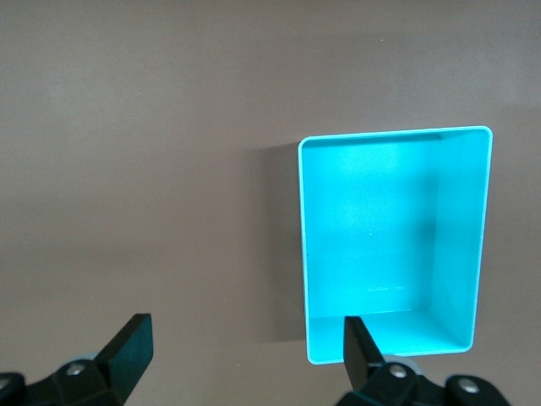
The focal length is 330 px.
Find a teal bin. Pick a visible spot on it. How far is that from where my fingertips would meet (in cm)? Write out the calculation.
Where the fingertips would meet: pixel (250, 323), depth ≈ 16.4 cm
Teal bin: pixel (393, 202), depth ≈ 51.9 cm
Forward = object depth − fingertip depth = 51.9 − 16.4 = 35.5 cm
Right of the fingertips ≈ 20.3 cm
Down from the fingertips ≈ -6.3 cm
Total distance = √(forward² + right² + down²) = √(35.5² + 20.3² + (-6.3)²) = 41.4 cm
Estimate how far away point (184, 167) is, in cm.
49.4
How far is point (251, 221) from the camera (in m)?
0.52
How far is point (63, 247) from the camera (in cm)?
51.3
